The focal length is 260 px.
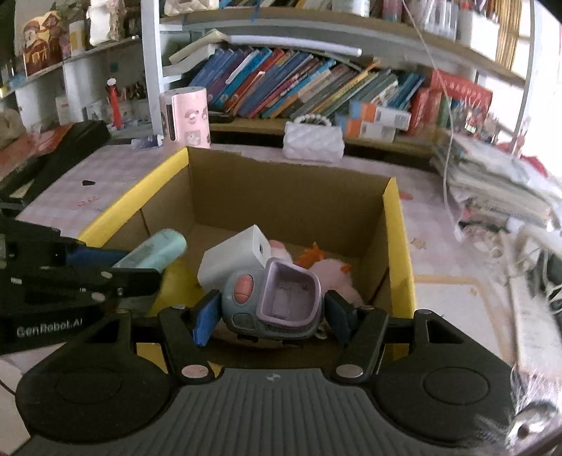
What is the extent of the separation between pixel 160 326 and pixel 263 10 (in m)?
0.594

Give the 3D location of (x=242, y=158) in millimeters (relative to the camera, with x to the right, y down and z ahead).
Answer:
(-30, -81, 275)

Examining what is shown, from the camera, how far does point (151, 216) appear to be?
253mm

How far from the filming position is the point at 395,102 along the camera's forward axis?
539 millimetres

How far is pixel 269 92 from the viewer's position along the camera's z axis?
0.584 m

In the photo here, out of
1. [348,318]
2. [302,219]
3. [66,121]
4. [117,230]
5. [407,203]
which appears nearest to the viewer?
[348,318]

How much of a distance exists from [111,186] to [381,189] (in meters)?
0.474

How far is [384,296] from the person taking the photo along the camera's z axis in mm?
185

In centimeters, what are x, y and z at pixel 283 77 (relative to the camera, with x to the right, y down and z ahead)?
(3.2, -37.5, 55.5)

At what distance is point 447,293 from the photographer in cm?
27.3

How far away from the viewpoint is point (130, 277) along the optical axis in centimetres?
13.8

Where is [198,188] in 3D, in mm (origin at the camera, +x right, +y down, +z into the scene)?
(-91, -56, 318)

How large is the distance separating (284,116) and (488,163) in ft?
1.606

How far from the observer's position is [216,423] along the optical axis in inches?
1.57

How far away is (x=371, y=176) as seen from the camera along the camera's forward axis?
9.80 inches

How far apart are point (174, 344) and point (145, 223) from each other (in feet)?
0.681

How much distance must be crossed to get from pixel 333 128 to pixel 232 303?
1.649 ft

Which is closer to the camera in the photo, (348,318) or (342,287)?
(348,318)

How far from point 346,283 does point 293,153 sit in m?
0.353

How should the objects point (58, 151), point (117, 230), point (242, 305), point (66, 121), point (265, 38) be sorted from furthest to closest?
point (66, 121)
point (58, 151)
point (265, 38)
point (117, 230)
point (242, 305)

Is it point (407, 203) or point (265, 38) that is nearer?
point (407, 203)

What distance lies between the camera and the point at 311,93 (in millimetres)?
571
